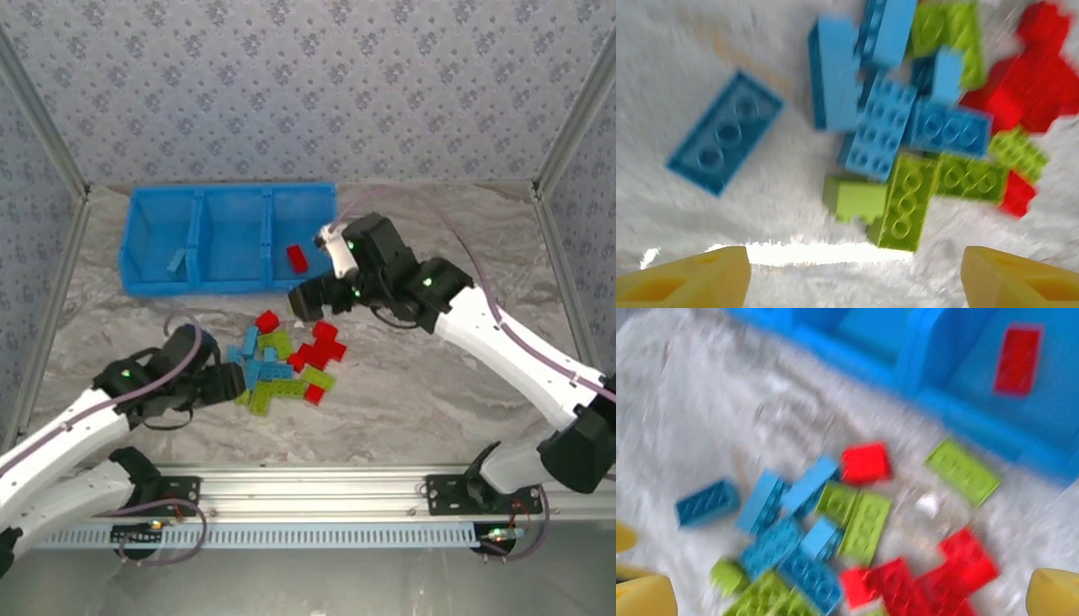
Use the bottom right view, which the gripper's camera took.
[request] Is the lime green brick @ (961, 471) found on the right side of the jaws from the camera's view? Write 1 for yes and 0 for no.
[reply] 1
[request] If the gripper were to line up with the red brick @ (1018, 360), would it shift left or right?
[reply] Going by the photo, right.
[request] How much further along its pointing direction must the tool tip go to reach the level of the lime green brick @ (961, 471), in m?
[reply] Roughly 0.224 meters ahead of the tips.
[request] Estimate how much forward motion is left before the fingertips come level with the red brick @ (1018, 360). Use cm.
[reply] 26.8 centimeters in the pointing direction.
